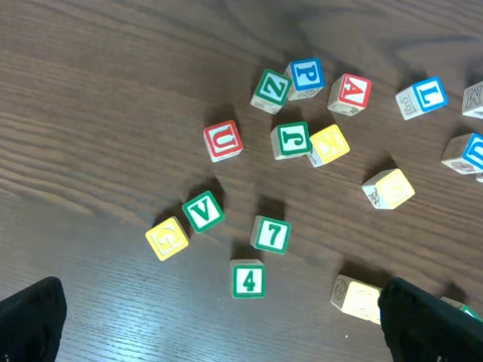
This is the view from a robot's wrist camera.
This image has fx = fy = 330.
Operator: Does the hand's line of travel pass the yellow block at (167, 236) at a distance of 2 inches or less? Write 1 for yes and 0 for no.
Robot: 0
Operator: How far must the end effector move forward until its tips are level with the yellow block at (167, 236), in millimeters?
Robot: 176 millimeters
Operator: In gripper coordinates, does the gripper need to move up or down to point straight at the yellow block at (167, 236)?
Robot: down
